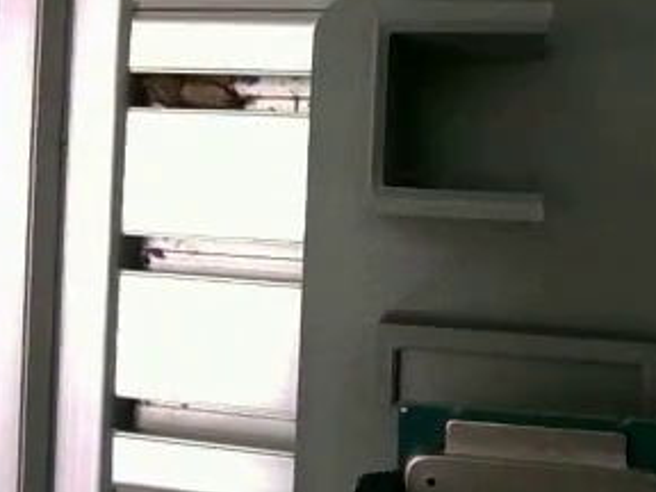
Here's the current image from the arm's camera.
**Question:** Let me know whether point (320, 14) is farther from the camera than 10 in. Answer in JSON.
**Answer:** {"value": false}

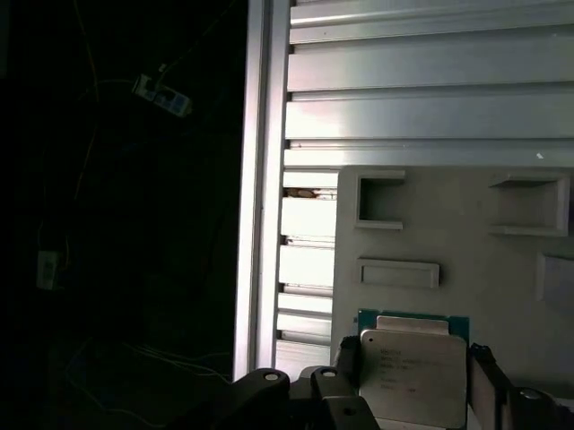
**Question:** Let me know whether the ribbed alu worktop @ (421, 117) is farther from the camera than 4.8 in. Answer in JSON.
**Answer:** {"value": true}

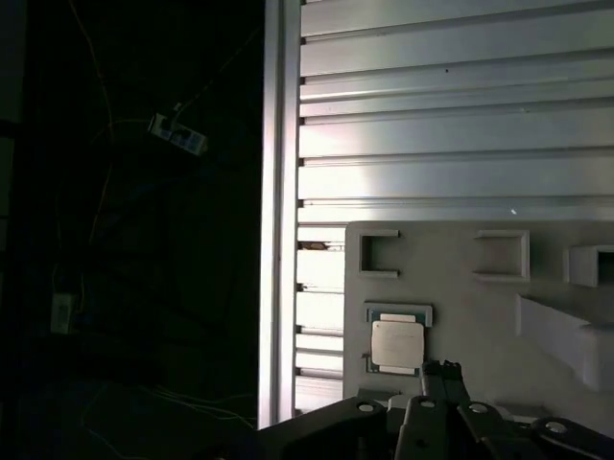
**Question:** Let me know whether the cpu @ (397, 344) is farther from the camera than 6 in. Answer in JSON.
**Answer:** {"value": true}

